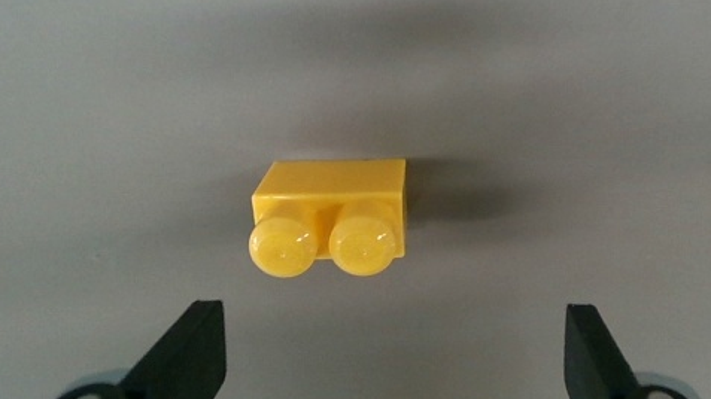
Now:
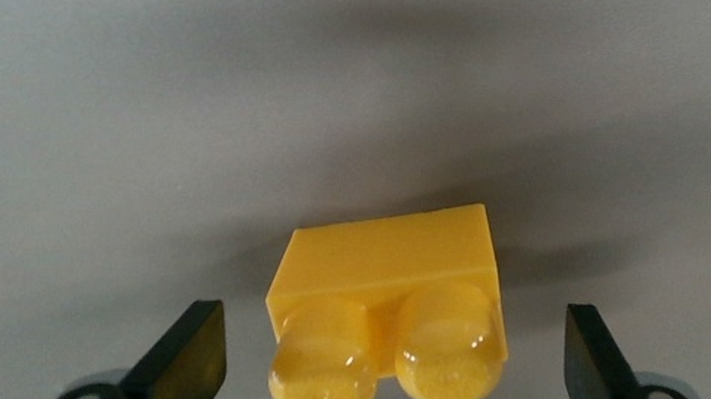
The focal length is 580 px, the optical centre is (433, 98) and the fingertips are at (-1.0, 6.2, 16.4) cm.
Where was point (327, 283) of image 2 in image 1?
[292, 192]
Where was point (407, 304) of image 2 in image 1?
[342, 210]
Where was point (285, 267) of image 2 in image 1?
[265, 181]
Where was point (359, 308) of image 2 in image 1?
[311, 210]
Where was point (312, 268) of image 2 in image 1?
[283, 183]
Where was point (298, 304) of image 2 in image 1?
[272, 203]
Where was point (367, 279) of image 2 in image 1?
[318, 192]
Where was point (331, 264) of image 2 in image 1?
[296, 183]
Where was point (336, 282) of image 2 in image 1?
[298, 192]
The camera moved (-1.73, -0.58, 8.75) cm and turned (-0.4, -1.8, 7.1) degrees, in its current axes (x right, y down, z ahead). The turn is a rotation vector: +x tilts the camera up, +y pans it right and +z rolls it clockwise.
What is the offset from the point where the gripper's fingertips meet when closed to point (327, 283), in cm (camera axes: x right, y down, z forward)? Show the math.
Same point in image 1: (292, 192)
Lens distortion: small
Corrected for the turn = (292, 192) rotated by (0.4, 1.8, -7.1) degrees = (324, 203)
Disparity in y = 203 - 283 = -80 px
Pixels from centre = 203 - 98 = 105 px
Depth = (focal length * move down - pixels from centre * move ahead) / disparity = (580 * (-0.58) - 105 * 8.75) / (-80) = (-336.4 - 918.75) / (-80) = -1255.15 / (-80) = 15.7 cm
Right of the camera = (x - centre x) * depth / focal length = (327 - 433) * 15.7 / 580 = -2.9 cm
Down from the camera = (y - centre y) * depth / focal length = (283 - 98) * 15.7 / 580 = 5.0 cm
From the fingertips = (right, down, depth) - fingertips = (-2.9, 5.0, 15.7) - (-1.0, 6.2, 16.4) = (-1.9, -1.2, -0.7) cm
Between the fingers? maybe
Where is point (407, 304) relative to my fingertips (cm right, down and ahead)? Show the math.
Same point in image 1: (342, 210)
Lens distortion: small
Corrected for the turn = (342, 210) rotated by (0.4, 1.8, -7.1) degrees = (375, 215)
Disparity in y = 215 - 304 = -89 px
Pixels from centre = 215 - 98 = 117 px
Depth = (focal length * move down - pixels from centre * move ahead) / disparity = (580 * (-0.58) - 117 * 8.75) / (-89) = (-336.4 - 1023.75) / (-89) = -1360.15 / (-89) = 15.3 cm
Right of the camera = (x - centre x) * depth / focal length = (407 - 433) * 15.3 / 580 = -0.7 cm
Down from the camera = (y - centre y) * depth / focal length = (304 - 98) * 15.3 / 580 = 5.4 cm
From the fingertips = (right, down, depth) - fingertips = (-0.7, 5.4, 15.3) - (-1.0, 6.2, 16.4) = (0.3, -0.8, -1.1) cm
Between the fingers? yes
